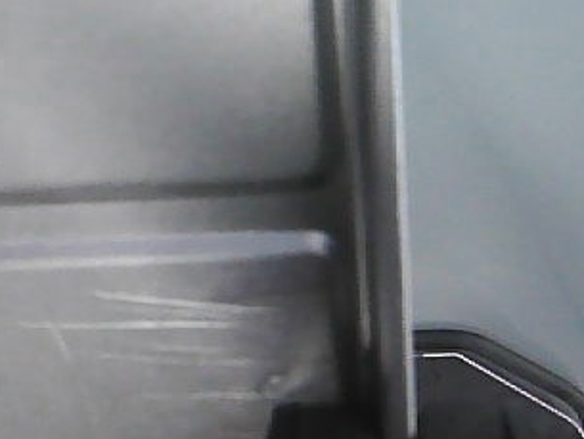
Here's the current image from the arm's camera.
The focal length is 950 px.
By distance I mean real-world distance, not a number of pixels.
the point at x=249, y=73–the point at x=449, y=27 distance: 84.9 cm
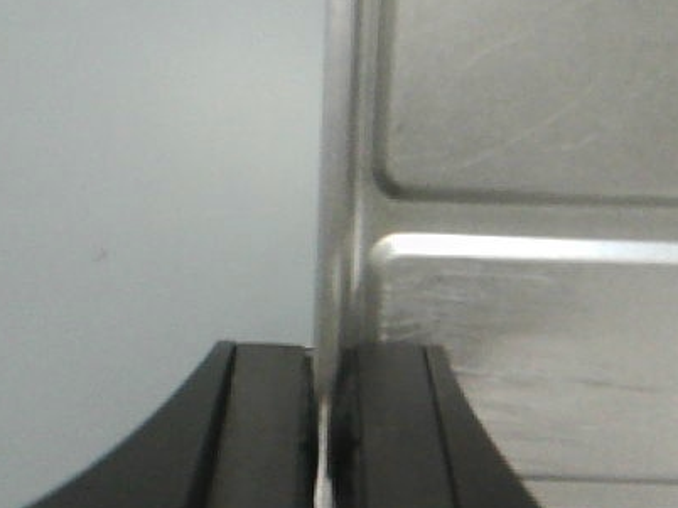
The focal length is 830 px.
the tray near x=604, y=193–the point at x=673, y=247 distance: 1.4 cm
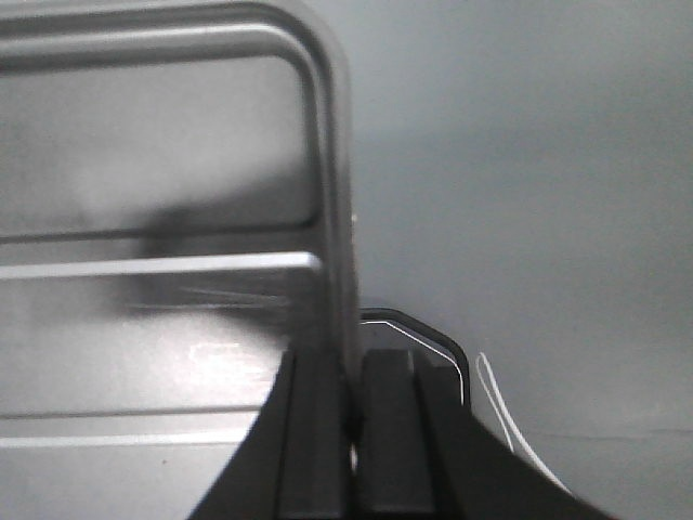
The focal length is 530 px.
the tray near x=162, y=359–the point at x=536, y=428 distance: 102.7 cm
